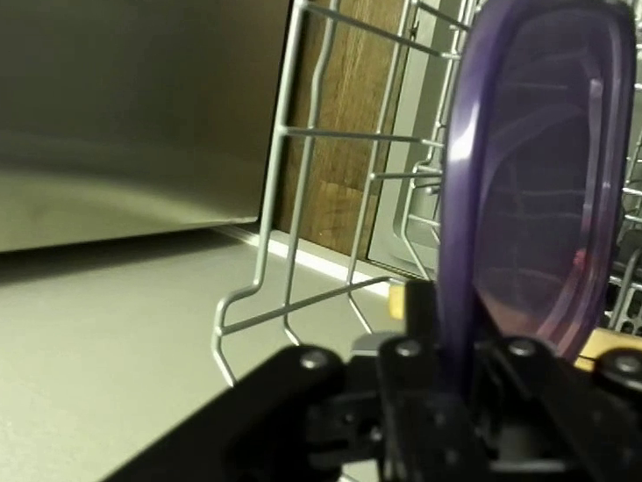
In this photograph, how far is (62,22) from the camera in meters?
0.707

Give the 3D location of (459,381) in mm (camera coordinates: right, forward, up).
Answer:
(31, 145, -32)

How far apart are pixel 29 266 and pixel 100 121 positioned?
19.5 centimetres

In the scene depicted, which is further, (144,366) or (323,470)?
(144,366)

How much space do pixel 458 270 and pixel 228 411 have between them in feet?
0.205

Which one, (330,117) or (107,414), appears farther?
(330,117)

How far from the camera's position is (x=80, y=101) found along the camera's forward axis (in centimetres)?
75.1

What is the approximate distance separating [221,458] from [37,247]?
29.27 inches

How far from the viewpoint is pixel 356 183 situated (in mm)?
1047

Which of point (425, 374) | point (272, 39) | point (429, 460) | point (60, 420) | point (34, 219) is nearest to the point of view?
point (429, 460)

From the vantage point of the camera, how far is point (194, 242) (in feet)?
3.256

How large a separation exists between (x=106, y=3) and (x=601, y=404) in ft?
2.497

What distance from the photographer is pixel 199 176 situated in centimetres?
94.3

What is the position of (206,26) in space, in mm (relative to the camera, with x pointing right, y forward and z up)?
(-153, 873, 286)

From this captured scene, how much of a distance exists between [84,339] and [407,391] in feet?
1.950

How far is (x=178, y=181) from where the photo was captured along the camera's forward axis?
914 millimetres

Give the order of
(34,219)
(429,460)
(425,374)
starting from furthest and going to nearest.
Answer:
(34,219)
(425,374)
(429,460)

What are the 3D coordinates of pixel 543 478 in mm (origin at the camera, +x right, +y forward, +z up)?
(33, 94, -35)

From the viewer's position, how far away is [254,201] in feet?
3.494

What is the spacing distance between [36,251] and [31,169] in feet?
0.482

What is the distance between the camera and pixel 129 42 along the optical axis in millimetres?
782

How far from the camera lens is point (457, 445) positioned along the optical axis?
0.299ft

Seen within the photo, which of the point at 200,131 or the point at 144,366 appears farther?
the point at 200,131
